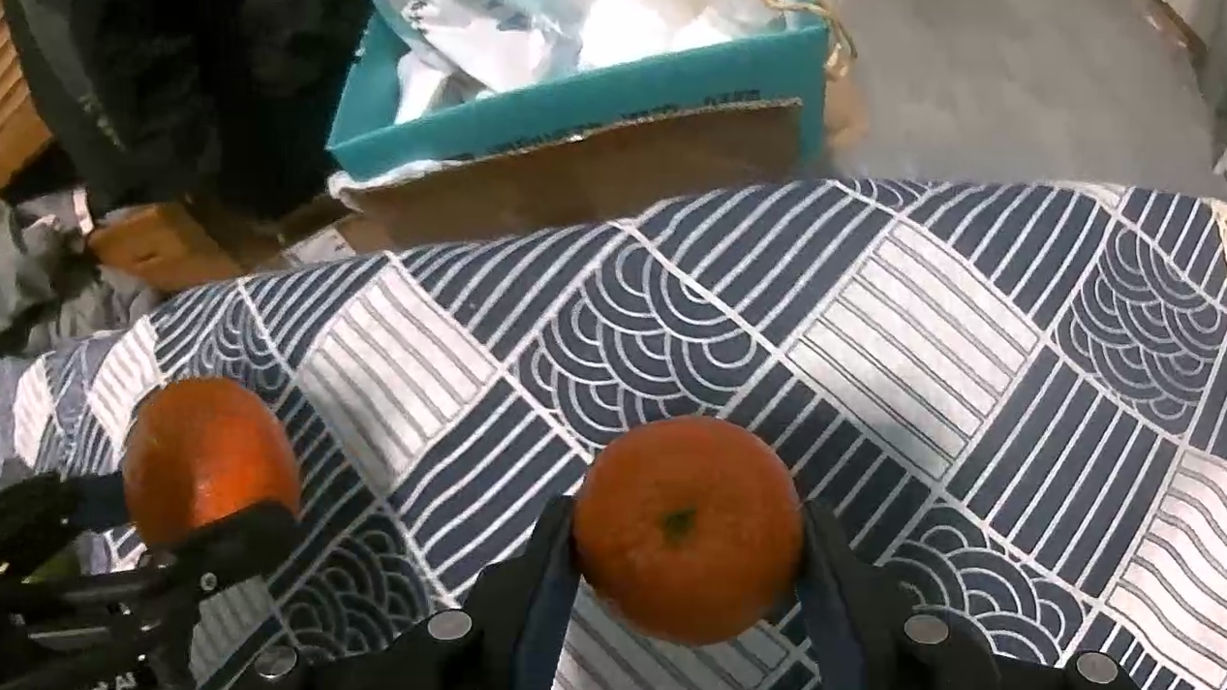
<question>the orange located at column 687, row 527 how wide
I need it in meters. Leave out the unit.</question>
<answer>0.042</answer>
